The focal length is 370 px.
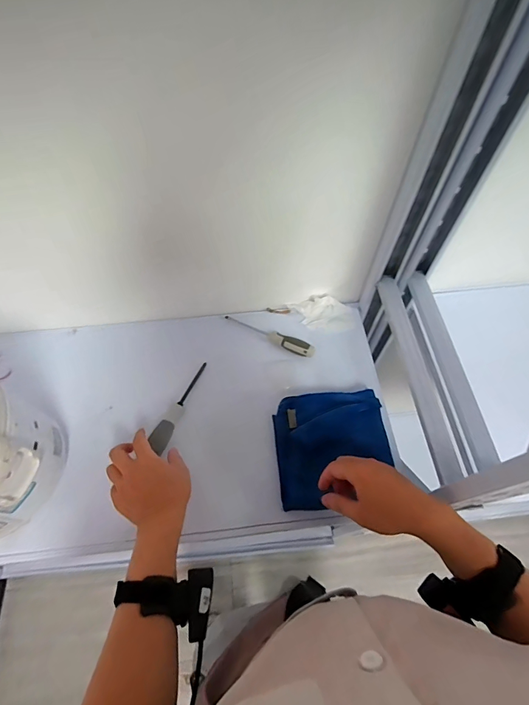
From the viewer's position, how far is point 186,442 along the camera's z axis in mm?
612

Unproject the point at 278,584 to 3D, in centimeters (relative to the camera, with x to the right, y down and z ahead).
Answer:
(4.9, 83.8, 133.7)

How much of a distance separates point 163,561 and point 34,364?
45.1cm

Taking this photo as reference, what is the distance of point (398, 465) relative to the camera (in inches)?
23.15

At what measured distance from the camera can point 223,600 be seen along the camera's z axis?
1.246 meters

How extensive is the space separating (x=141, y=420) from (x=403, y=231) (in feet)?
1.743

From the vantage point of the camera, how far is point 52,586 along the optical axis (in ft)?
4.520

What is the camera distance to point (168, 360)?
0.695m

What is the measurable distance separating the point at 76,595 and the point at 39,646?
0.585 feet

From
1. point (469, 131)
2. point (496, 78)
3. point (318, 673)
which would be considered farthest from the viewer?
point (469, 131)

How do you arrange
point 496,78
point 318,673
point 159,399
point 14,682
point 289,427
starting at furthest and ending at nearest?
1. point 14,682
2. point 159,399
3. point 289,427
4. point 496,78
5. point 318,673

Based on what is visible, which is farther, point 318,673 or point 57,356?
point 57,356

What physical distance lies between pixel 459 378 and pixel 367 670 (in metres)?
0.427

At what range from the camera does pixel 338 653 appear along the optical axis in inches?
11.03

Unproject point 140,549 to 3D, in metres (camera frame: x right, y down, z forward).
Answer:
(-0.149, 0.237, 0.445)

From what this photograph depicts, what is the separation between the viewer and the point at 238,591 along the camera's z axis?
134.5cm

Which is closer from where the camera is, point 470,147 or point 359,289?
point 470,147

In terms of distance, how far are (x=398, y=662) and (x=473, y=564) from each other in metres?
0.179

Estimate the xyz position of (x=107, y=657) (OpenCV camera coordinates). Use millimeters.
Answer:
(-149, 291, 353)

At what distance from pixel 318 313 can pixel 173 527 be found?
448mm

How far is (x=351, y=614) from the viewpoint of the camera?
1.035 feet

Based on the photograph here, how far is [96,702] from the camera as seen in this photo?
32.4 centimetres

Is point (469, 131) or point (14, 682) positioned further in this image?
point (14, 682)
